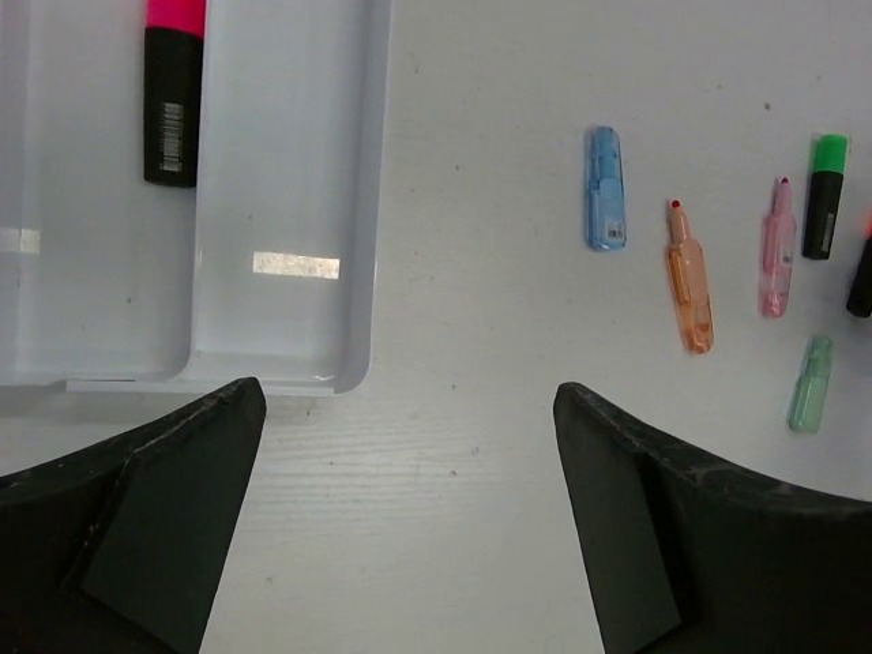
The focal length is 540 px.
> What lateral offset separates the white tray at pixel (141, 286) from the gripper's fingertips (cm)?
left by 14.0 centimetres
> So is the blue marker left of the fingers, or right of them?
right
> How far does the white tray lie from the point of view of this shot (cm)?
about 26.9 centimetres
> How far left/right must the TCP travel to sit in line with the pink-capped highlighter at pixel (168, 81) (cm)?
left by 12.1 centimetres
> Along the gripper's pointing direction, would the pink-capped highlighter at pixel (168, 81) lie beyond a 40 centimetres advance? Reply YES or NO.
NO
